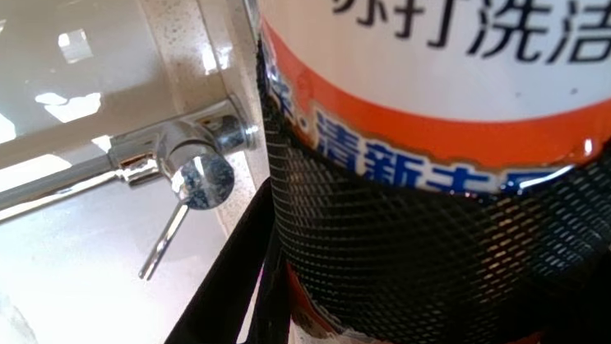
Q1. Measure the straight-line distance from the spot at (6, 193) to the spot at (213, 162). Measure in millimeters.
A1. about 164 millimetres

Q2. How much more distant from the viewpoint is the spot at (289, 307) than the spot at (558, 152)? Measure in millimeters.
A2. about 47 millimetres

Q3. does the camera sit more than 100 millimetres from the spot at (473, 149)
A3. no

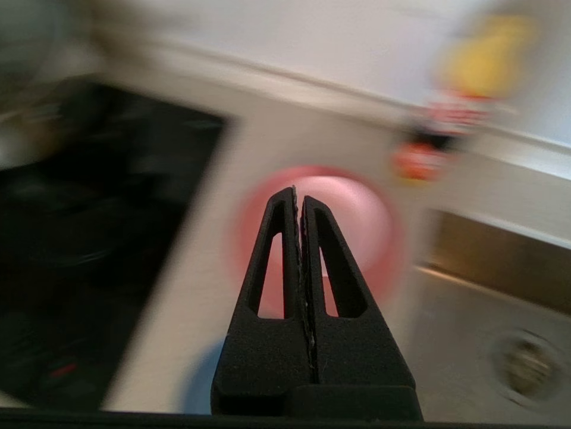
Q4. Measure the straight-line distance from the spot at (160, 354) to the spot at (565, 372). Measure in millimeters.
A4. about 650 millimetres

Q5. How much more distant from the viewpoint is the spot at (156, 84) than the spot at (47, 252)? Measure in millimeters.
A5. about 115 millimetres

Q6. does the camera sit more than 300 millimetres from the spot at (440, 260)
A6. yes

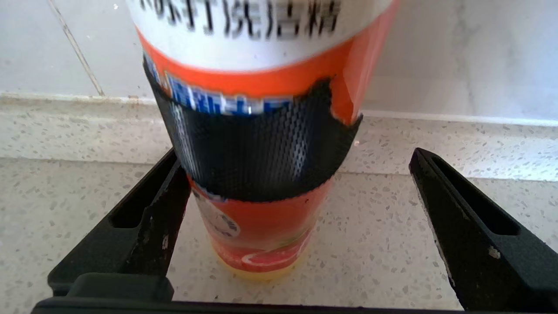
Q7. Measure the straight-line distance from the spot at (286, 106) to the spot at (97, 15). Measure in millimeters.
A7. about 134 millimetres

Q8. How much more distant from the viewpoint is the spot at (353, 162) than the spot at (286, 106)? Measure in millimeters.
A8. about 142 millimetres

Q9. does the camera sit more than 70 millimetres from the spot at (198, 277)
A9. yes

